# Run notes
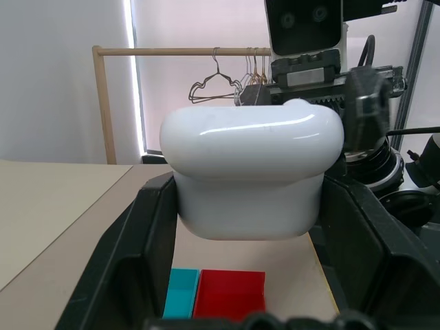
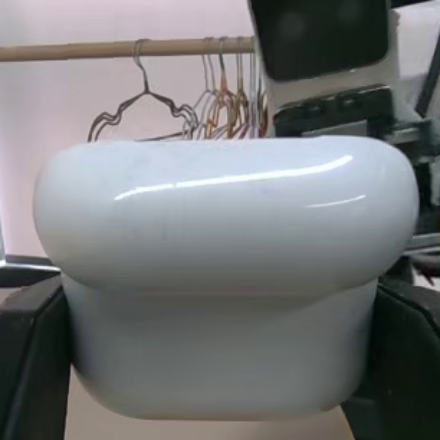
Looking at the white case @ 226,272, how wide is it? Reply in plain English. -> 49 millimeters, roughly.
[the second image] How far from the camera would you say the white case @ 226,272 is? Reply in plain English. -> Somewhere near 79 millimeters.
